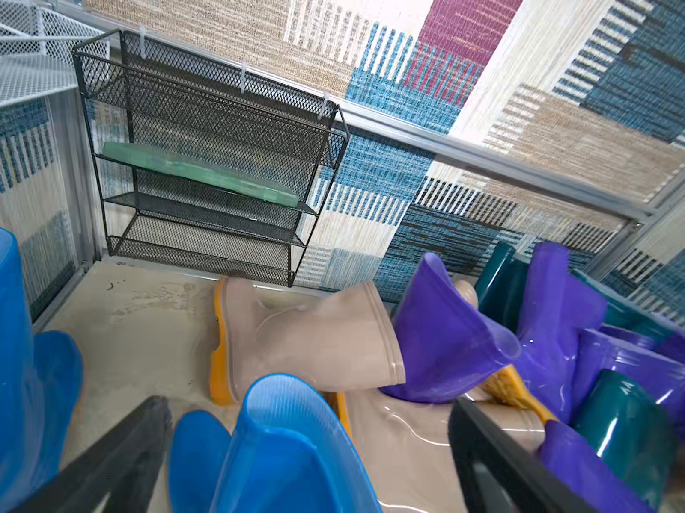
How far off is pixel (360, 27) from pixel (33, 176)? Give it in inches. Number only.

20.7

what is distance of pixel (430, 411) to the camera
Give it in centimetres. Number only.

41.3

